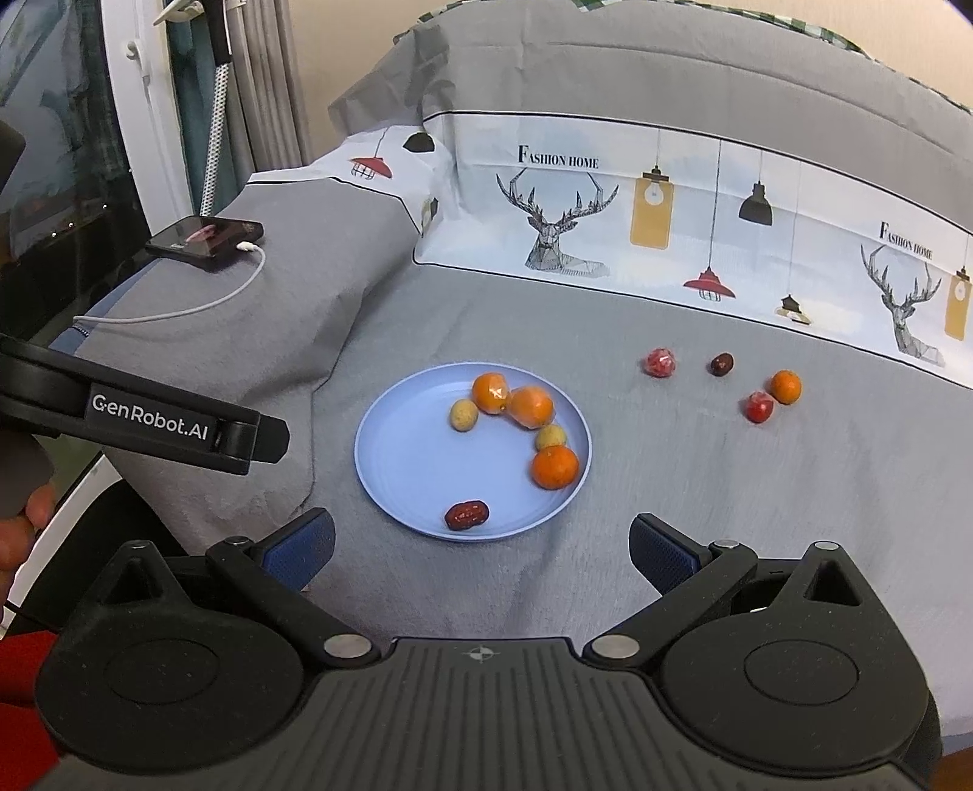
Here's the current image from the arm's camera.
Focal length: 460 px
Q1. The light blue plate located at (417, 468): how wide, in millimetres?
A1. I'd say 199 millimetres.

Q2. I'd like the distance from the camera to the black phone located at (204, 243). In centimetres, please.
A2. Around 37.7 centimetres.

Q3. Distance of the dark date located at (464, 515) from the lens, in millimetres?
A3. 333 millimetres from the camera.

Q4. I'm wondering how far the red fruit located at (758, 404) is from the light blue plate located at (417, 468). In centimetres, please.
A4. About 34.1 centimetres apart.

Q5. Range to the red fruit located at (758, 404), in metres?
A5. Estimated at 0.404 metres.

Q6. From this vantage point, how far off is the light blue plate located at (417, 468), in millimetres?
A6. Close to 386 millimetres.

